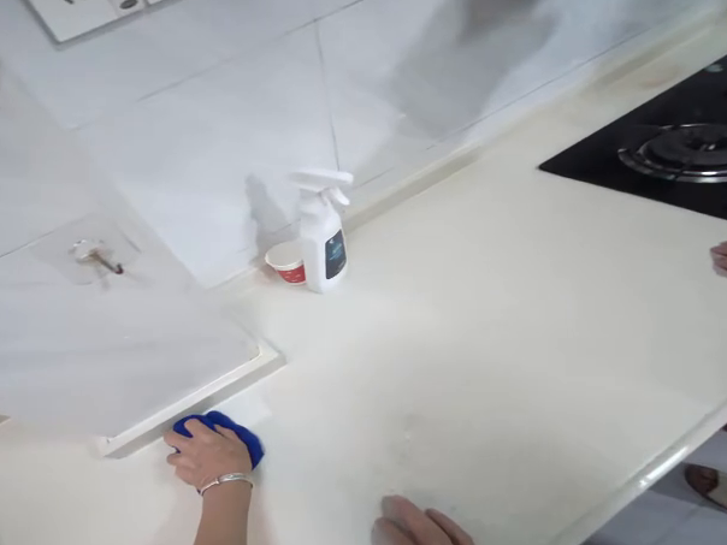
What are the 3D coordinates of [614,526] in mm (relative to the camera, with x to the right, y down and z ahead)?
(593, 814, 1025)

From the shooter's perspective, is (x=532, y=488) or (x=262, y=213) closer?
(x=532, y=488)

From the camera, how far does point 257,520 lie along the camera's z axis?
408 mm

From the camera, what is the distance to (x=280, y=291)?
0.67m

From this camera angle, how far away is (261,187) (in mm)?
562

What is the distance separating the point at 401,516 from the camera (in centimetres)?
40.3

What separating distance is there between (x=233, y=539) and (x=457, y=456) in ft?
0.90

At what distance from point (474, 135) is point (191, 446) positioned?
838 mm

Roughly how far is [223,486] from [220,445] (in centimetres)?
5.8

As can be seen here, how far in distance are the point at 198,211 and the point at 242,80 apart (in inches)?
7.72

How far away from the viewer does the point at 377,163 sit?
71.5cm

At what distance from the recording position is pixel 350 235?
0.75 meters

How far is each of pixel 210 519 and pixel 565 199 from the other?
82.7 centimetres

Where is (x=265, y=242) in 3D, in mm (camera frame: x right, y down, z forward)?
(-164, -66, 642)

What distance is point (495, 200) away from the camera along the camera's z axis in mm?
805

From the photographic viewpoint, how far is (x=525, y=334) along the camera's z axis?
1.960 ft

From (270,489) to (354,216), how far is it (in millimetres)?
585

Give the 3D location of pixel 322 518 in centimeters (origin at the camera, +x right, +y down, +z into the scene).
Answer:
(-4.3, 36.7, 40.7)

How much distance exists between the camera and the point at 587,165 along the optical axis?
2.820ft
